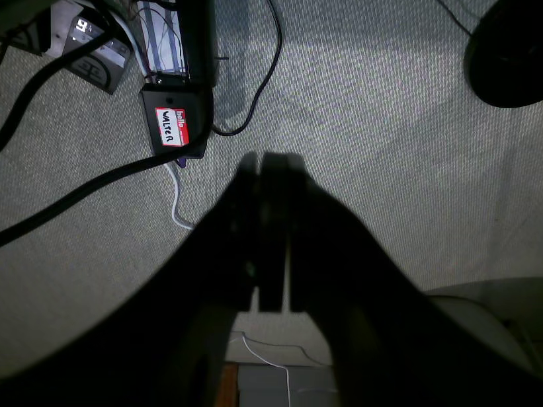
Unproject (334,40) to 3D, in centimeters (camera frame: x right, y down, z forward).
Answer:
(10.1, -25.9, 58.1)

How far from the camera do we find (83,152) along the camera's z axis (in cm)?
72.6

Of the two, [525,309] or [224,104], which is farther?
[525,309]

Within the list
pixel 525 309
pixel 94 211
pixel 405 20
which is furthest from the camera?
pixel 525 309

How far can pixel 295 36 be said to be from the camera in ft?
1.90

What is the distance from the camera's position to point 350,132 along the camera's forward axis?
0.68 metres

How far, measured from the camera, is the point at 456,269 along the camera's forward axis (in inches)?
37.14

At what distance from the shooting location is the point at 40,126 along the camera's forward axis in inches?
27.18

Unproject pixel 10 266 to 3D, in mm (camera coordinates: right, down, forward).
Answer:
(-674, 164, 941)

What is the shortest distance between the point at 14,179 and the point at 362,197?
735mm

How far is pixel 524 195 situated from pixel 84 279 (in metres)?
1.09

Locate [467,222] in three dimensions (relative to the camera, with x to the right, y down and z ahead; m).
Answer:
(0.458, 0.046, 0.833)

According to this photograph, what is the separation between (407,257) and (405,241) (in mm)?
61

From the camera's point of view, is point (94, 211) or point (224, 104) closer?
point (224, 104)

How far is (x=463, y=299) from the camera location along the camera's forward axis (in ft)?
3.40

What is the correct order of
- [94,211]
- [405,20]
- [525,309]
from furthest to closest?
[525,309]
[94,211]
[405,20]

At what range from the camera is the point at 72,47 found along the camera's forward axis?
0.58 meters

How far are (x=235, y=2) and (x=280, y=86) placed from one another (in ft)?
0.47

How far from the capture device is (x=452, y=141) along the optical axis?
2.273 feet

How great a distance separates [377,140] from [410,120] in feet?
0.22

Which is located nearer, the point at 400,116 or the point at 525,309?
the point at 400,116

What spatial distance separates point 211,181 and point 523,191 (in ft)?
2.20

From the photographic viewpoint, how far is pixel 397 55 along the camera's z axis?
595 mm
